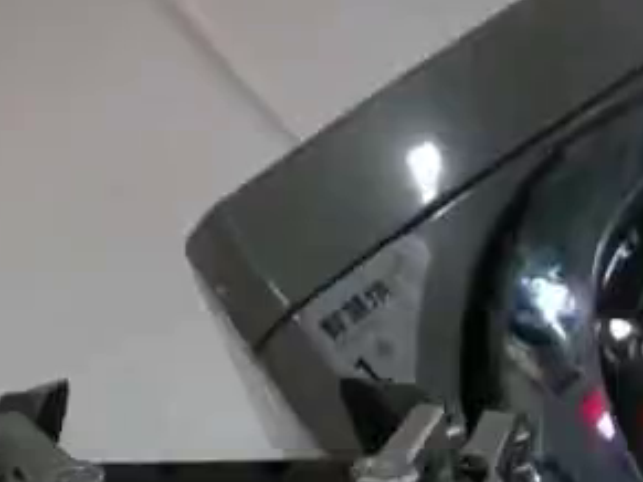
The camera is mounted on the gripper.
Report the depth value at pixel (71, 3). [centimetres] Close to 198 centimetres.
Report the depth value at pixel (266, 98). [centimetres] Close to 174 centimetres.
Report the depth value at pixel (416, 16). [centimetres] Close to 184 centimetres.
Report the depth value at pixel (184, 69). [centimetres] Close to 181 centimetres.
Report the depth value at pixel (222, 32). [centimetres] Close to 187 centimetres.
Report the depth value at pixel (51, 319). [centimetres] Close to 146 centimetres.
